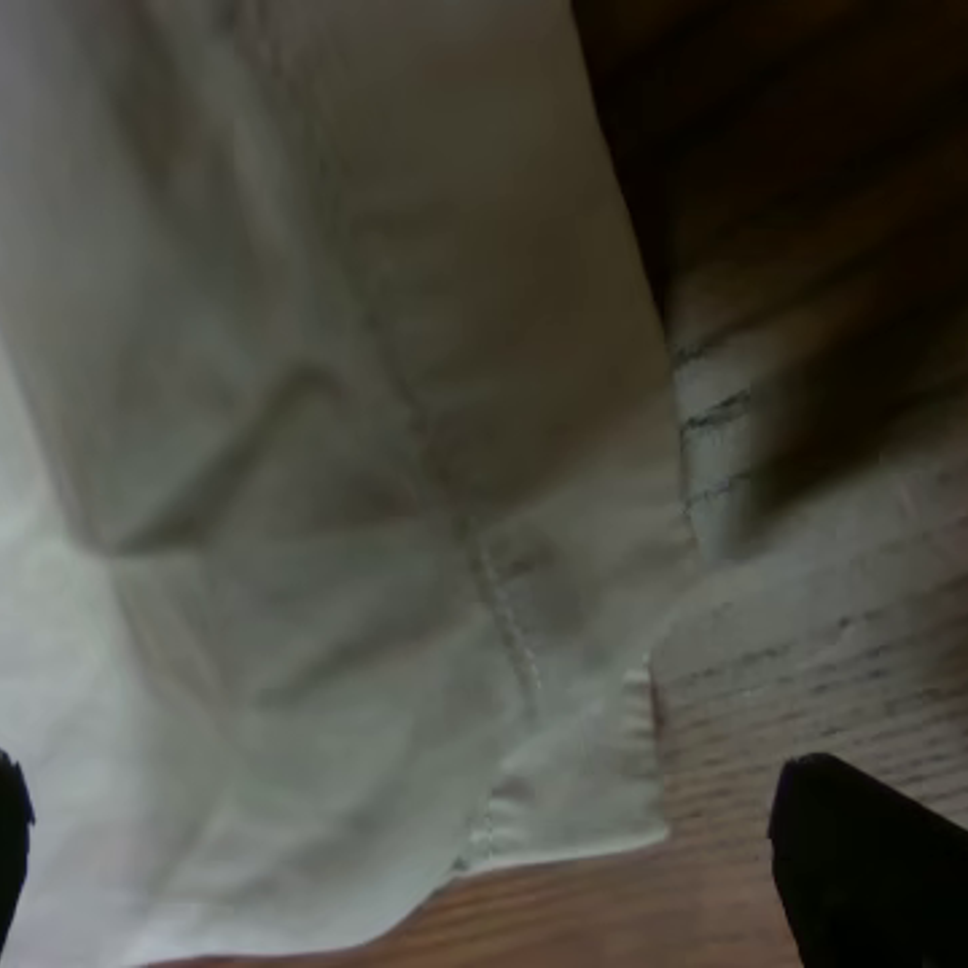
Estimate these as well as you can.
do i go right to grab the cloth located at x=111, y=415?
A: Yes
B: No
B
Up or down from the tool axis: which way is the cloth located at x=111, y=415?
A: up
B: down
A
